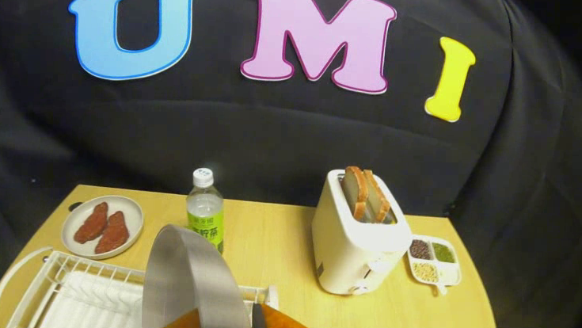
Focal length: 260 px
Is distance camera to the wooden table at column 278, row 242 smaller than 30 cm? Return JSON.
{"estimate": false}
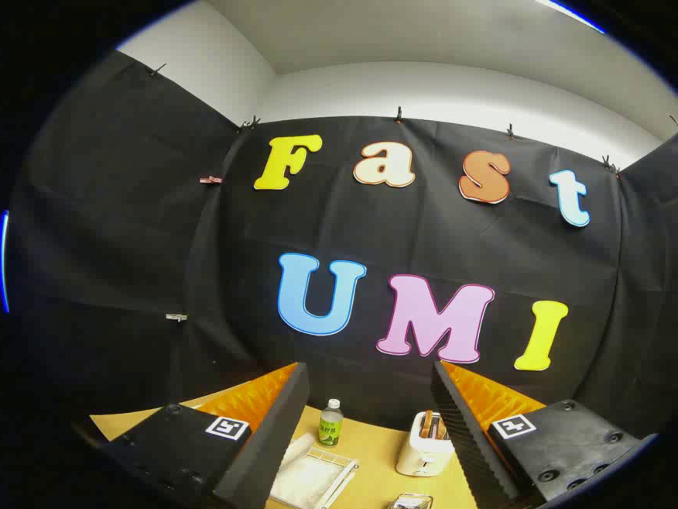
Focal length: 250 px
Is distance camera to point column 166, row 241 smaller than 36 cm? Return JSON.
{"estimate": false}
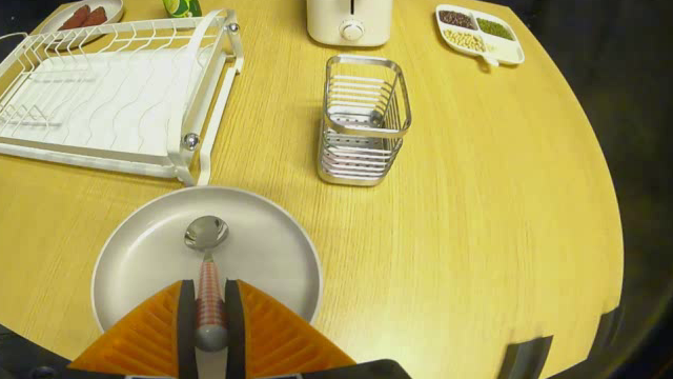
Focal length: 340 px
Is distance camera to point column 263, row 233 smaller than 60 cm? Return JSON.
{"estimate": true}
